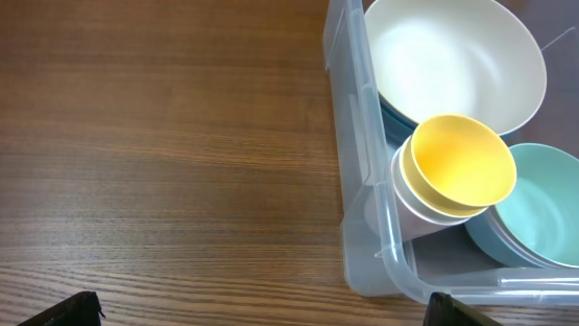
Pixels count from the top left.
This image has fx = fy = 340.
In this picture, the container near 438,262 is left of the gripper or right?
right
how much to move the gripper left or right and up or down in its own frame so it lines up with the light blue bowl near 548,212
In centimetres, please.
29.1 centimetres to the right, 10.0 centimetres down
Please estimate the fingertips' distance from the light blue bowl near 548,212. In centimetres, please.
38.3 centimetres
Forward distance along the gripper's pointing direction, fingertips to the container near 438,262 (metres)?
0.202 metres
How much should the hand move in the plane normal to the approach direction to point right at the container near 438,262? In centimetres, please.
17.5 centimetres to the right, 14.4 centimetres down
